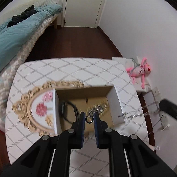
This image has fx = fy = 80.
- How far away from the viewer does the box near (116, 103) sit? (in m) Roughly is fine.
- Looks like 0.24 metres.
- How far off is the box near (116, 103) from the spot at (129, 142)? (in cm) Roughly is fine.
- Around 18 centimetres, point to point.
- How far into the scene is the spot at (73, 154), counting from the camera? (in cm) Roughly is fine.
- It's roughly 19 centimetres from the lens.
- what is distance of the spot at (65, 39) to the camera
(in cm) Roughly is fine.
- About 127 centimetres from the camera.
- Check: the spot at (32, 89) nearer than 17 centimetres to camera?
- No
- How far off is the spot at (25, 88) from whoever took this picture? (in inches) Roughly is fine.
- 10 inches from the camera.
